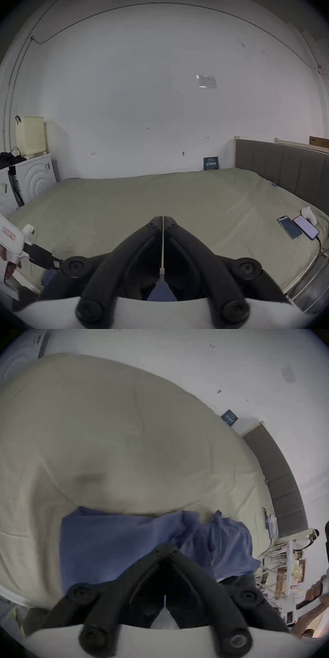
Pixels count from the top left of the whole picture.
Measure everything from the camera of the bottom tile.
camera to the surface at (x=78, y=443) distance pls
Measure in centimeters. 16.6cm
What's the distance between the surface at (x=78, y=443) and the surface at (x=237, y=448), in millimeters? 862mm
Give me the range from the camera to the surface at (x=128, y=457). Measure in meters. 0.212m
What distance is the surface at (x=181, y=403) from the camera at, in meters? 0.474m
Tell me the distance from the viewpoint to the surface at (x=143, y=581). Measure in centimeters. 6.1cm
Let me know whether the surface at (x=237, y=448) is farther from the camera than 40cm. yes
